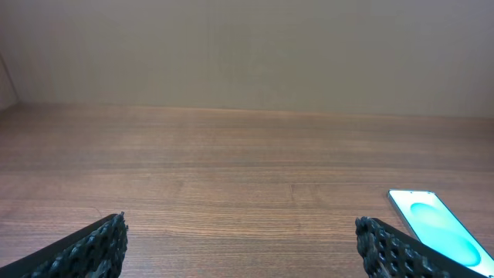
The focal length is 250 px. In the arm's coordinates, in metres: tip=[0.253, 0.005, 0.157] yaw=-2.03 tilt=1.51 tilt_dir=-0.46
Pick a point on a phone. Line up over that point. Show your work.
Phone: at (434, 225)
Going straight down, the gripper lands: below the image
Gap right in the image ≈ 0.248 m
Gap up in the image ≈ 0.159 m
Image right, in the arm's axes = (cos(yaw), sin(yaw)) = (cos(-2.03), sin(-2.03)) = (-0.443, -0.896)
Image up, in the arm's axes = (-sin(yaw), cos(yaw)) = (0.896, -0.443)
Move = gap right * image right + gap up * image up = 0.248 * (-0.443, -0.896) + 0.159 * (0.896, -0.443) = (0.033, -0.293) m
New position = tip + move = (0.253, 0.005) + (0.033, -0.293) = (0.286, -0.288) m
Length of the move = sqrt(0.033^2 + (-0.293)^2) = 0.295 m
Already lined up (within 0.02 m)? 0.295 >= 0.02, so no
